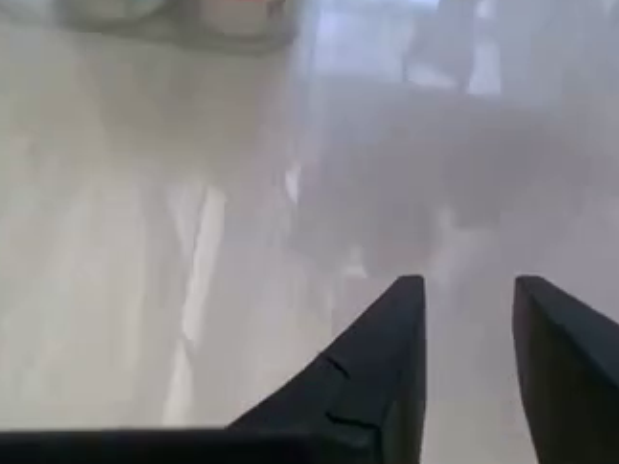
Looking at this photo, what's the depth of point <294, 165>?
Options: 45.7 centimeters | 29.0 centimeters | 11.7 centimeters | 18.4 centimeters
29.0 centimeters
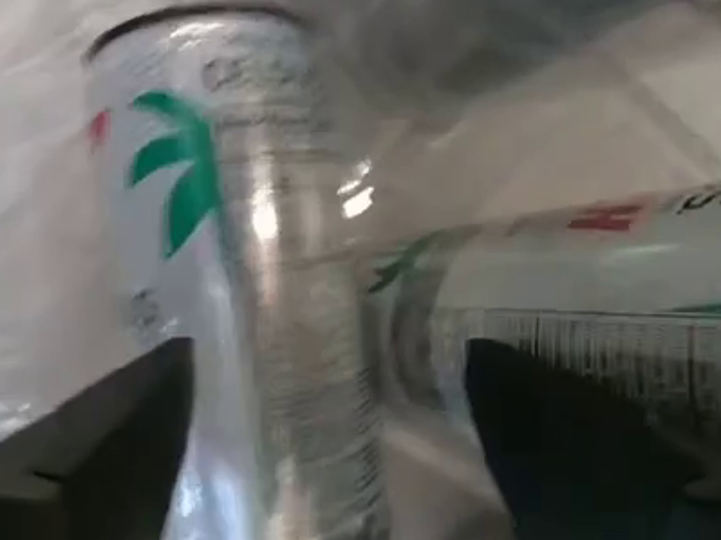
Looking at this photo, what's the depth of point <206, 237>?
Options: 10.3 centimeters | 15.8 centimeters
10.3 centimeters
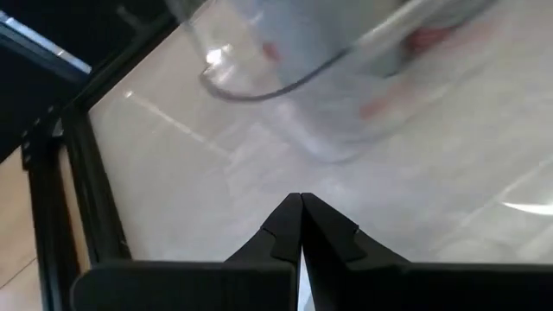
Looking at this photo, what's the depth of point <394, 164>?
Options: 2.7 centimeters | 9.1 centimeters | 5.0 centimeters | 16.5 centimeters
16.5 centimeters
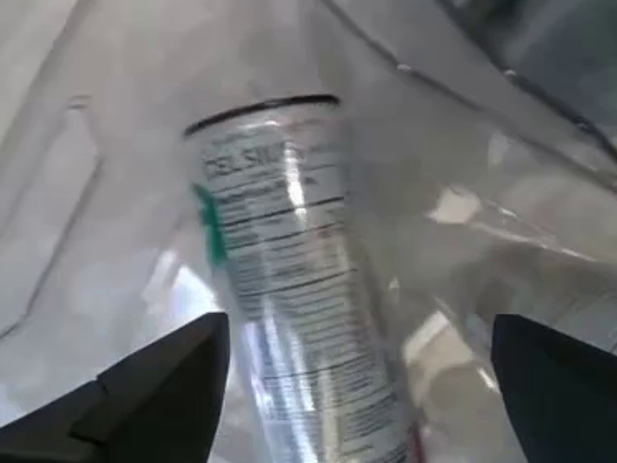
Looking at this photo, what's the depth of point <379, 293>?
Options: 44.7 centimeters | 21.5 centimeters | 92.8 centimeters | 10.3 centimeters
21.5 centimeters
